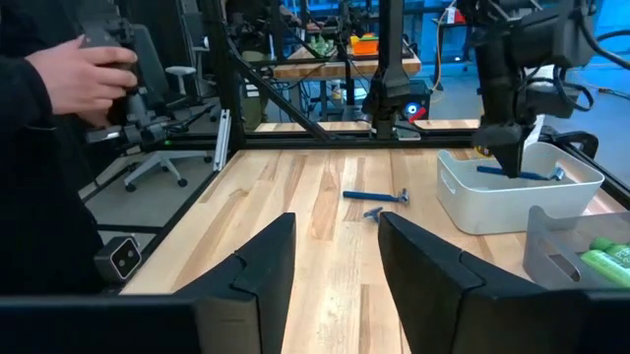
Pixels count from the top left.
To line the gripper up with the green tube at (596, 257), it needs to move 32.3cm to the right.
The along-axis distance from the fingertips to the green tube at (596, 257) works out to 22.3cm.
